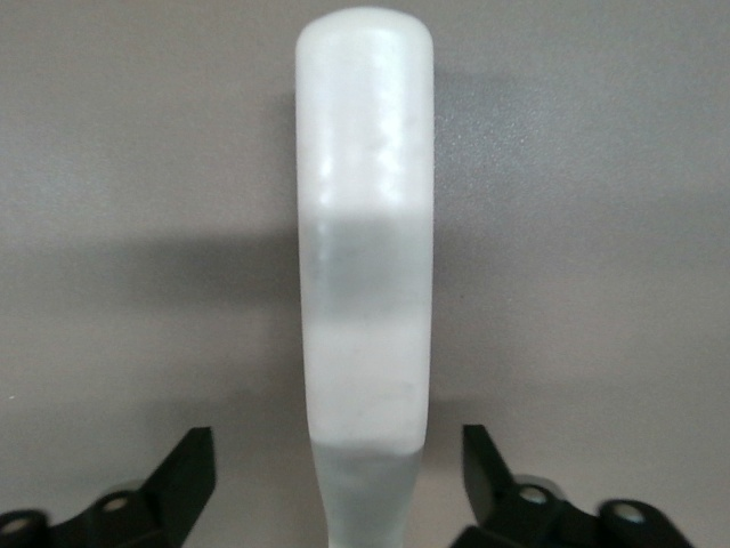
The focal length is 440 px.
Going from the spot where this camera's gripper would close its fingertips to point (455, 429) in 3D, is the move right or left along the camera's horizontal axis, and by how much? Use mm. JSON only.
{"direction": "right", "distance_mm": 47}

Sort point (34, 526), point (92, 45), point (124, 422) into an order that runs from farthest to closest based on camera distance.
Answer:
point (124, 422)
point (92, 45)
point (34, 526)

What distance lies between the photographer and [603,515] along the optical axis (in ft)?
0.319

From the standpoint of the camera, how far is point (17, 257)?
0.575 feet

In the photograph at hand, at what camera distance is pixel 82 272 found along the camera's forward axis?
175 millimetres

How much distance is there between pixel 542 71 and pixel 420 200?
0.081 meters

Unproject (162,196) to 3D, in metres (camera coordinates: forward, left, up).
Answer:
(0.169, 0.079, 0.030)

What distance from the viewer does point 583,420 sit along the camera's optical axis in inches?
6.99

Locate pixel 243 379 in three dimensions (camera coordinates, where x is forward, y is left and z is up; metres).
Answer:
(0.179, 0.051, -0.042)

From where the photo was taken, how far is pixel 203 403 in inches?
7.16

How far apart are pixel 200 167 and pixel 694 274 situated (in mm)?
192

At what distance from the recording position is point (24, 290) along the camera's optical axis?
0.177 m

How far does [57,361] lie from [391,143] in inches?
6.55

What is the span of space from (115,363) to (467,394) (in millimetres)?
144

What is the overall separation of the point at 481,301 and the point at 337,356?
0.073m

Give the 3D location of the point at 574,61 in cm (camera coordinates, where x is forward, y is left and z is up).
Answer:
(15.7, -7.4, 7.7)

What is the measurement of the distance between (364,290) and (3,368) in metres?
0.167

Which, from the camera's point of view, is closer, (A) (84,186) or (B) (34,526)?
(B) (34,526)

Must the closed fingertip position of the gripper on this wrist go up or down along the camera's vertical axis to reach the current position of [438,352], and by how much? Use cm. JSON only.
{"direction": "up", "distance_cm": 3.0}

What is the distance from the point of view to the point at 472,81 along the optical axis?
0.521ft

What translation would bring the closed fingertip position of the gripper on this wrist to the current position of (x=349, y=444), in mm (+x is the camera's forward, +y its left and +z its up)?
(-37, -6, 11)

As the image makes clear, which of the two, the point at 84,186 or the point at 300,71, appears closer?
the point at 300,71

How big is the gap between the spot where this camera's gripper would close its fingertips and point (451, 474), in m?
0.054

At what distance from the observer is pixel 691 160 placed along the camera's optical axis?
16.1cm

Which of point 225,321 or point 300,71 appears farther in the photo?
point 225,321

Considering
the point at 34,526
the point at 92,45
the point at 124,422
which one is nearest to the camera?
the point at 34,526

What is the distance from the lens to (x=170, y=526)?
116 mm
